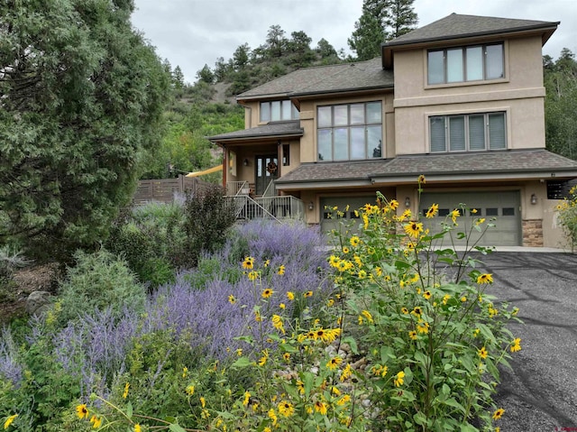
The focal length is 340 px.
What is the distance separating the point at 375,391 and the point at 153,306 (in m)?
1.94

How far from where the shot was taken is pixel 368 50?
28.6 m

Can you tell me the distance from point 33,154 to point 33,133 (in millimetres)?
220

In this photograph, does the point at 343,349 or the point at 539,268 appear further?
the point at 539,268

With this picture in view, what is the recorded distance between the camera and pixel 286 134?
45.2ft

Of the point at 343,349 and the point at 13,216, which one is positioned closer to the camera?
the point at 343,349

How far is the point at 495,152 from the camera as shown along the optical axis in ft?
36.9

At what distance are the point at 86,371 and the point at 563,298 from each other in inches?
210

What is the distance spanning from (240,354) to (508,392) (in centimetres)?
178

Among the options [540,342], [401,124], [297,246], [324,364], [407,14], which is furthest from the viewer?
[407,14]

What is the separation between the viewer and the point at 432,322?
169 centimetres

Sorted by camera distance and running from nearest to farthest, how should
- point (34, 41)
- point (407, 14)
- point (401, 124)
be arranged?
point (34, 41) < point (401, 124) < point (407, 14)

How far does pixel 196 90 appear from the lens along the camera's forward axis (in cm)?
4434

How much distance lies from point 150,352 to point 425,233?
72.3 inches

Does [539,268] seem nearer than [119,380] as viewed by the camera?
No

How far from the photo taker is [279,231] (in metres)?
6.40

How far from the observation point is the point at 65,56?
3764mm

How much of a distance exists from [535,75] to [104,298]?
13.5 meters

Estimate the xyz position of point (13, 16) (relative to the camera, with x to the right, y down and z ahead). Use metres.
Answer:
(-2.77, -2.01, 3.45)

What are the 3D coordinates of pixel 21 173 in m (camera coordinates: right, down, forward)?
(-2.92, -0.46, 3.73)

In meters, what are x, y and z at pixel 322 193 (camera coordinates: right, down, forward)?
(1.28, -0.85, 12.87)

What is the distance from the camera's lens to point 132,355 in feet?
6.66

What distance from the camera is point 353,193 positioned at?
12.7 m
